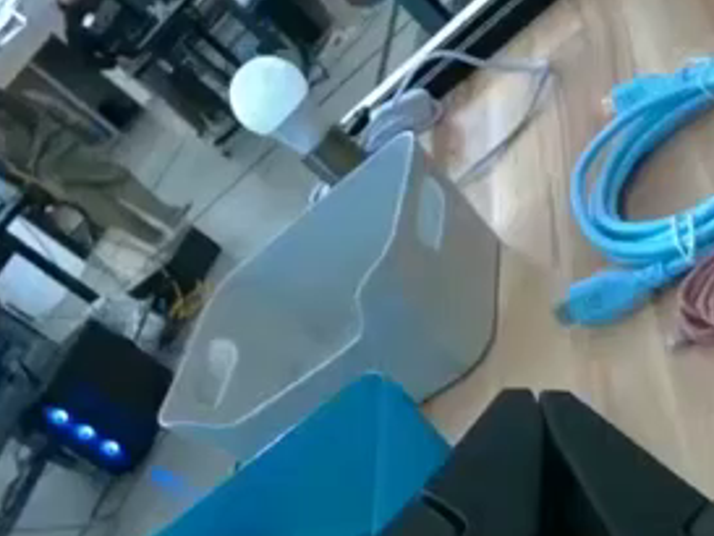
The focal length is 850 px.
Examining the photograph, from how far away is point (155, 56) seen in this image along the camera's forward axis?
5396 mm

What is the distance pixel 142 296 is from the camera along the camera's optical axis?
442.0cm

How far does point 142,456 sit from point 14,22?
2773 mm

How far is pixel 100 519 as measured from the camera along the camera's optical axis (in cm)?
355.4

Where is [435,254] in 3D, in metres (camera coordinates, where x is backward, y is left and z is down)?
(-0.438, -0.042, -0.007)

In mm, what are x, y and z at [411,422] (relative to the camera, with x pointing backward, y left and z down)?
(-358, -24, 66)

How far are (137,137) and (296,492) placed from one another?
17.930ft

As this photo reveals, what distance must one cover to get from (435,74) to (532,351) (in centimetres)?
41.4

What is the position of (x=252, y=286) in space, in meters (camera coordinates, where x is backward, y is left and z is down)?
(-0.588, 0.068, 0.013)

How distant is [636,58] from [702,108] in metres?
0.106

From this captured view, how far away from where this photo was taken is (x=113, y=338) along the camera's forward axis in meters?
3.779

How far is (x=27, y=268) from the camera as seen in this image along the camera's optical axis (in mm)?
4307

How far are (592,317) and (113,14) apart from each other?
5.286 meters

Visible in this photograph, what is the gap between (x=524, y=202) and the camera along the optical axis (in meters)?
0.518

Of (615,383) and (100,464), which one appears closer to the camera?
(615,383)

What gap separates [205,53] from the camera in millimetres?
5605

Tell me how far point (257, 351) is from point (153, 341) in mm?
3746

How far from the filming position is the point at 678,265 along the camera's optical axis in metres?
0.345

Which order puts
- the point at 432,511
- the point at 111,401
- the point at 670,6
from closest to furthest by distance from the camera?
the point at 432,511 → the point at 670,6 → the point at 111,401

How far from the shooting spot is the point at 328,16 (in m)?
5.830

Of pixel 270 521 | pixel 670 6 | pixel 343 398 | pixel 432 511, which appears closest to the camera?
pixel 432 511

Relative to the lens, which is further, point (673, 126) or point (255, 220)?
point (255, 220)

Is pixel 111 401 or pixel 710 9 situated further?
pixel 111 401
